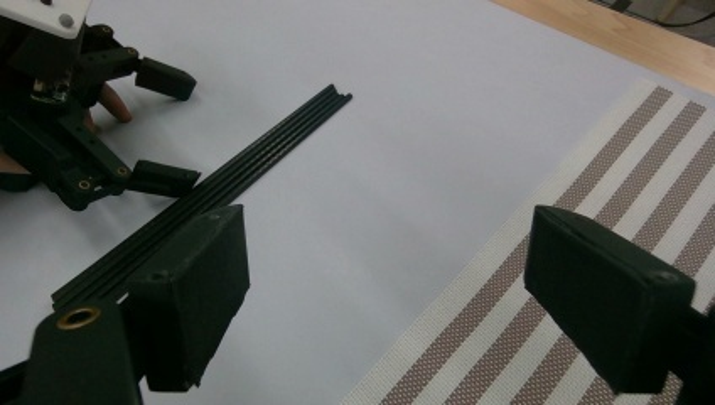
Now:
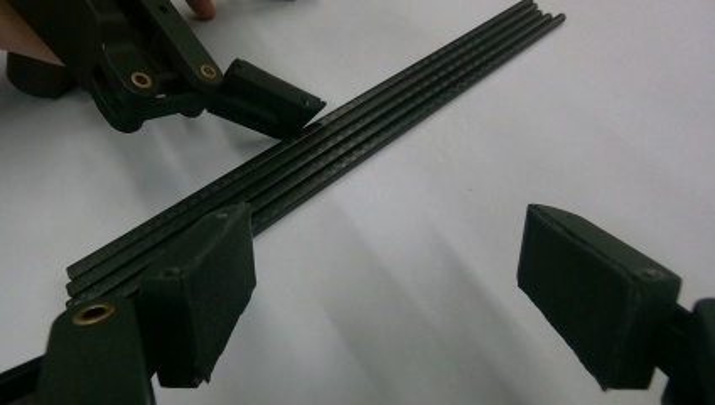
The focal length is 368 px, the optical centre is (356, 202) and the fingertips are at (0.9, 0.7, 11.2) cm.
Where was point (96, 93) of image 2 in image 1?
[60, 193]
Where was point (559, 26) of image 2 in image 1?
[349, 100]
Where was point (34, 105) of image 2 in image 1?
[12, 197]
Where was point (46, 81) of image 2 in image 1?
[17, 182]
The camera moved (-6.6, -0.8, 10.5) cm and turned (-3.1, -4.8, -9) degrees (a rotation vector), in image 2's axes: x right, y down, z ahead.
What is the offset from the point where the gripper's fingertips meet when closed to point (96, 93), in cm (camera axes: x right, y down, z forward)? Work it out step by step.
Match in image 1: (60, 193)
Lens distortion: small
With the camera's turn undone = (60, 193) rotated by (3.1, 4.8, 9) degrees = (112, 133)
Disparity in y = 133 - 93 = 40 px
Pixels from centre = 133 - 202 = -69 px
Depth = (focal length × move down - pixels from centre × move ahead) / disparity = (368 × (-0.8) - (-69) × 10.5) / 40 = (-294.4 - (-724.5)) / 40 = 430.1 / 40 = 10.8 cm
Right of the camera = (x - centre x) × depth / focal length = (96 - 356) × 10.8 / 368 = -7.6 cm
Down from the camera = (y - centre y) × depth / focal length = (93 - 202) × 10.8 / 368 = -3.2 cm
Offset = (right, down, depth) - fingertips = (-7.6, -3.2, 10.8) - (0.9, 0.7, 11.2) = (-8.5, -3.9, -0.4) cm
Is that point where the fingertips would close? no
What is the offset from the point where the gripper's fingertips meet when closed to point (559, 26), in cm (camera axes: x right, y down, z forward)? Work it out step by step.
Match in image 1: (349, 100)
Lens distortion: small
With the camera's turn undone = (349, 100) rotated by (3.1, 4.8, 9) degrees = (398, 80)
Disparity in x = 398 - 559 = -161 px
Pixels from centre = 398 - 356 = 42 px
Depth = (focal length × move right - pixels from centre × move ahead) / disparity = (368 × (-6.6) - 42 × 10.5) / (-161) = (-2428.8 - 441) / (-161) = -2869.8 / (-161) = 17.8 cm
Right of the camera = (x - centre x) × depth / focal length = (559 - 356) × 17.8 / 368 = 9.8 cm
Down from the camera = (y - centre y) × depth / focal length = (26 - 202) × 17.8 / 368 = -8.5 cm
Offset = (right, down, depth) - fingertips = (9.8, -8.5, 17.8) - (0.9, 0.7, 11.2) = (8.9, -9.2, 6.6) cm
Is that point where the fingertips would close? no
